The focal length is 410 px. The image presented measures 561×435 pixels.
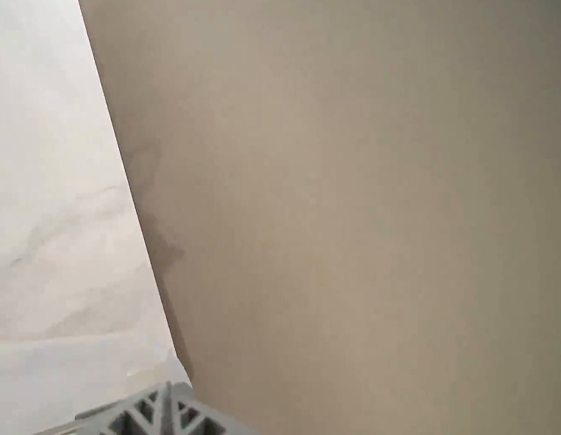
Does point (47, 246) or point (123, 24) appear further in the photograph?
point (123, 24)

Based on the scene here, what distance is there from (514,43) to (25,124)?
0.92 m

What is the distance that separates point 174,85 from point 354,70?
0.46 meters

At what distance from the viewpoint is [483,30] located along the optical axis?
2.901 ft

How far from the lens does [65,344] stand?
1.497 ft

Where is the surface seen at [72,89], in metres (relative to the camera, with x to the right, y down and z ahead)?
(-0.388, -0.258, 0.750)

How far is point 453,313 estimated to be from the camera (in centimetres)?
80.8

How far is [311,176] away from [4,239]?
65.7cm

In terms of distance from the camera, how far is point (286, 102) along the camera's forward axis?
1.00m

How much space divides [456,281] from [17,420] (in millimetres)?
768

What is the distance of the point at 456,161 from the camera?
2.824 ft

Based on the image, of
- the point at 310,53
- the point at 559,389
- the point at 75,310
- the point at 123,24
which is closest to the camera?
the point at 75,310

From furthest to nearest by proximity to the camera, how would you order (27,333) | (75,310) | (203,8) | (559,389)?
(203,8) > (559,389) > (75,310) > (27,333)

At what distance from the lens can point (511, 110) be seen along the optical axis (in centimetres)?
84.3

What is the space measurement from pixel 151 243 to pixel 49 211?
51.8 centimetres

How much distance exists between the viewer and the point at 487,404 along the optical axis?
755 mm

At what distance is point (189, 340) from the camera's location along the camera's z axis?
966 millimetres

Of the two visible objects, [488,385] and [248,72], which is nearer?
[488,385]

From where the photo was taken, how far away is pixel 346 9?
3.245 feet

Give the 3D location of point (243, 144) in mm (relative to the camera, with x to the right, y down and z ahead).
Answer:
(-84, -178, 1016)

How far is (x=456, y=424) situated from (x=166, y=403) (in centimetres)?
82.3

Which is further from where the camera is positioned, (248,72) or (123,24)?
(123,24)

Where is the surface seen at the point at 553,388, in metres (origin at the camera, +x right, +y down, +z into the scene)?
(0.502, 0.290, 0.725)
